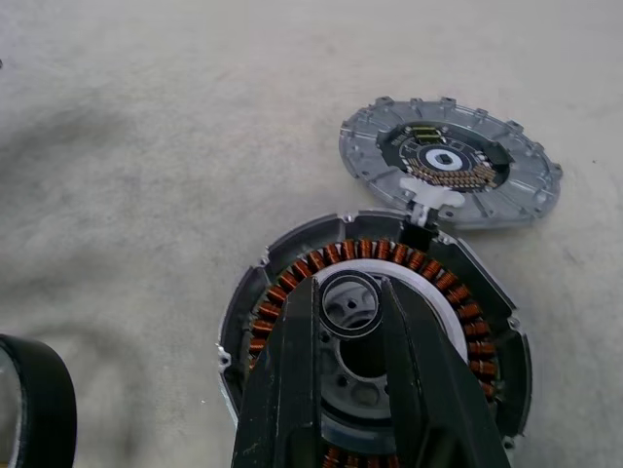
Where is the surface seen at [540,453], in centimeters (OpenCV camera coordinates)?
(6.6, 6.3, 10.6)

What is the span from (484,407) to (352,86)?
0.165 m

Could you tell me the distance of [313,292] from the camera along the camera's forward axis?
3.46 inches

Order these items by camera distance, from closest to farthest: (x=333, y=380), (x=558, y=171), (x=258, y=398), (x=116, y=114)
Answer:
(x=258, y=398) < (x=333, y=380) < (x=558, y=171) < (x=116, y=114)

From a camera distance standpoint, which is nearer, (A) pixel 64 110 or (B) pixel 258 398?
(B) pixel 258 398

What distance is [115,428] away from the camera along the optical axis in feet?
0.368

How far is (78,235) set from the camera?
0.148m

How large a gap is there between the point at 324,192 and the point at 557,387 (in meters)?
0.103

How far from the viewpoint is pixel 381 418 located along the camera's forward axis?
0.093m

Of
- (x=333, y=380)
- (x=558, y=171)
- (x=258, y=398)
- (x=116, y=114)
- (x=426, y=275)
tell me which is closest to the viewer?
(x=258, y=398)

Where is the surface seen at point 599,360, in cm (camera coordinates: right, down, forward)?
(9.3, 4.0, 11.9)

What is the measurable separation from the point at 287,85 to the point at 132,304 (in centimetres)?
12.8

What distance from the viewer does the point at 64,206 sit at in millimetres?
155

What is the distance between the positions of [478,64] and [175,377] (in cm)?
20.1

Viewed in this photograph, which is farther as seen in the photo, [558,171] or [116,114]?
[116,114]

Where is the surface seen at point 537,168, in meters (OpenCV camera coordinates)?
(0.088, -0.025, 0.143)

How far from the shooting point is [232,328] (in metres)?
0.107

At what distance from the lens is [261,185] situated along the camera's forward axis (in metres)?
0.159

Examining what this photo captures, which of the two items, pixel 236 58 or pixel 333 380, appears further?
pixel 236 58

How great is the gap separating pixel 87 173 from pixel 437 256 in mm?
148

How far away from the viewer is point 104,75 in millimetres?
200

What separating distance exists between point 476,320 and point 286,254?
5.9 centimetres

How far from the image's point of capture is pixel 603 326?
12.4 cm
